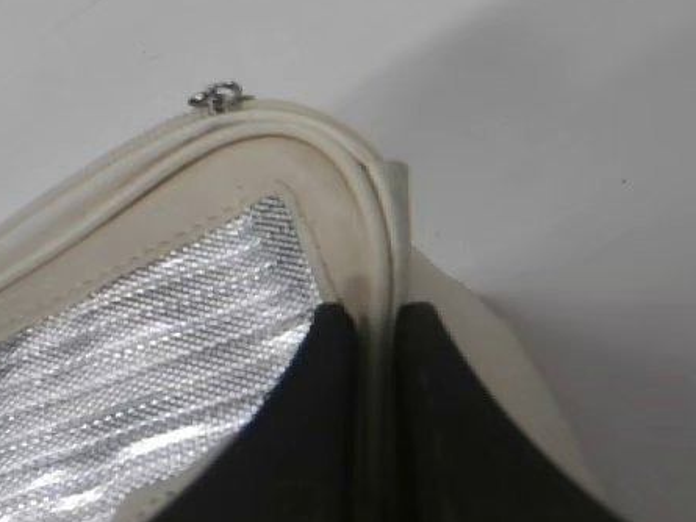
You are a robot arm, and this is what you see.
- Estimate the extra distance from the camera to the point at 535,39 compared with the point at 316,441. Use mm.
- 159 millimetres.
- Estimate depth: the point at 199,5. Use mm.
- Around 308 millimetres.
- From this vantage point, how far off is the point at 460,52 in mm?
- Around 252 millimetres.
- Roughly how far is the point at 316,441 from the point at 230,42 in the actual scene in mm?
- Around 240 millimetres, point to point.
